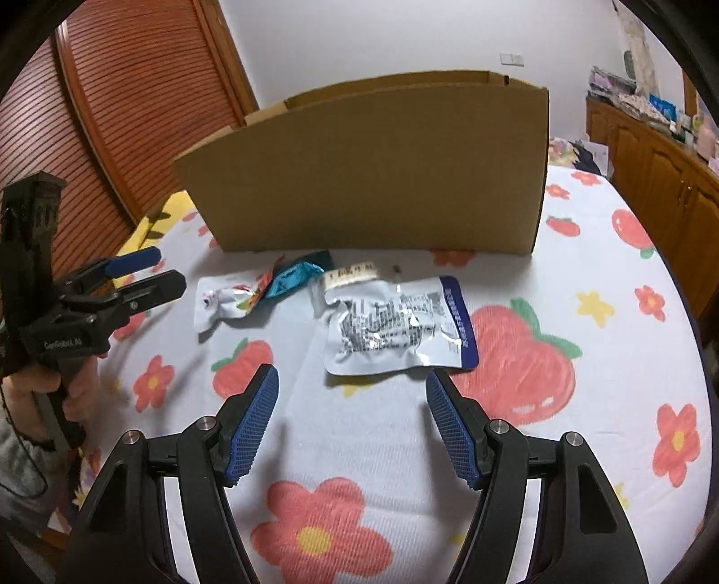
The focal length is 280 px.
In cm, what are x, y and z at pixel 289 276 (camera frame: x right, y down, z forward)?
(-4.7, -1.6, 20.4)

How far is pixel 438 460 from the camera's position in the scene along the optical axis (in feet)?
0.35

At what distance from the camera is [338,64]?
56.97 inches

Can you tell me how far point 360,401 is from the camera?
0.14 meters

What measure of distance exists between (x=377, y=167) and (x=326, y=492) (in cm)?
18.7

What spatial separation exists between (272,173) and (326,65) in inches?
79.96

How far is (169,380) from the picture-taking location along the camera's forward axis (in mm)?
179

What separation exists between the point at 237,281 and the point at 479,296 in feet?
0.64

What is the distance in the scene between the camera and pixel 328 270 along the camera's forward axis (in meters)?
0.20

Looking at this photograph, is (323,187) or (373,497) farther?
(323,187)

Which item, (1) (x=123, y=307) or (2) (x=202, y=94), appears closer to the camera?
(1) (x=123, y=307)

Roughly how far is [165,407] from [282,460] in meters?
0.11

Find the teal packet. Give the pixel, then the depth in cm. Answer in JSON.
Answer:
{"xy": [292, 276], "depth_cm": 20.4}

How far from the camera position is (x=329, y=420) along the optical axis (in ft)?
0.45

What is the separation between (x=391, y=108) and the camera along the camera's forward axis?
5.04 inches

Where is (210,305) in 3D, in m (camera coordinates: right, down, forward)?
(-0.117, 0.007, 0.207)

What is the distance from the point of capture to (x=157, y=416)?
157 millimetres

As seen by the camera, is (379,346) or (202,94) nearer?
(379,346)

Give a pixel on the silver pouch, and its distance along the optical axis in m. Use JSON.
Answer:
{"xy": [400, 332], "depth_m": 0.144}

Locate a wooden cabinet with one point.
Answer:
[655,157]
